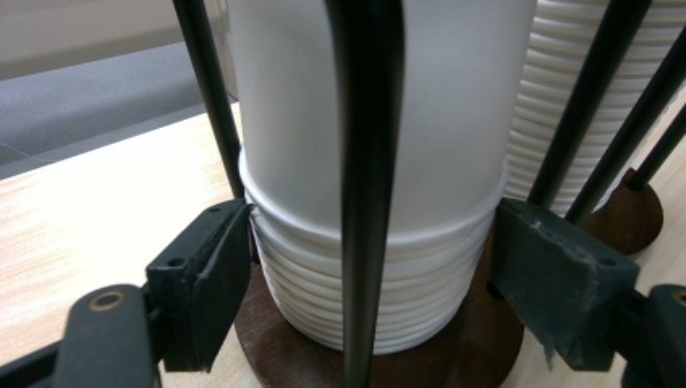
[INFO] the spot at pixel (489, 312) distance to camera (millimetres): 120
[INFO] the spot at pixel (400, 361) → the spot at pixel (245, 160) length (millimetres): 76
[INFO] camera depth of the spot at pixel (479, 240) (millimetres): 82
